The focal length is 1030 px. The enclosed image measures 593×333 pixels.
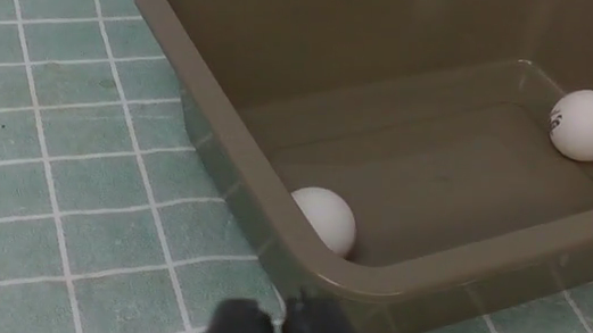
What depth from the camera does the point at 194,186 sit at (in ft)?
1.72

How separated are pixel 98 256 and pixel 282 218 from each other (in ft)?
0.42

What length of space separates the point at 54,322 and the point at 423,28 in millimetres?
281

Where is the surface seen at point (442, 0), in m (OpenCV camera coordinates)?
(0.085, -0.097, 0.597)

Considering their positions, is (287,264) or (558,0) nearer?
(287,264)

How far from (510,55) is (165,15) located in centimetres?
26.6

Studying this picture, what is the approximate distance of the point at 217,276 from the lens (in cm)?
48.4

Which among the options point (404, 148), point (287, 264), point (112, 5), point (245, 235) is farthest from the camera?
point (112, 5)

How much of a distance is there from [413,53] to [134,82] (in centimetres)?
16.7

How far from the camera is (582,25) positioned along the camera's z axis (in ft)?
2.04

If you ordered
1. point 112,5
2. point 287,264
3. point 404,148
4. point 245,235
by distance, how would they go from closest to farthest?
1. point 287,264
2. point 245,235
3. point 404,148
4. point 112,5

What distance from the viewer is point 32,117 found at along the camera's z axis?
543 mm

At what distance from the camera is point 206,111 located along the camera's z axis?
0.43 metres

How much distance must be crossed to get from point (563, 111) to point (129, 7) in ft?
0.88

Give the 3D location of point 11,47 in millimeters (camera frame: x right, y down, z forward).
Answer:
(-163, -69, 582)

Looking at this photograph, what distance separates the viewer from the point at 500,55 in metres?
0.65

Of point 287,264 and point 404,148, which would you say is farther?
point 404,148

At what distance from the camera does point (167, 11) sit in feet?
1.56

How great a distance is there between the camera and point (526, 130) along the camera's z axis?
24.04 inches

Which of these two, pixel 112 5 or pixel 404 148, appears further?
pixel 112 5

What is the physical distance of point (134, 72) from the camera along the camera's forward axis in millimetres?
585

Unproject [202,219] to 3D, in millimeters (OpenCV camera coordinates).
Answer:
(-47, 26, 509)

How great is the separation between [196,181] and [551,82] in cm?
24.6
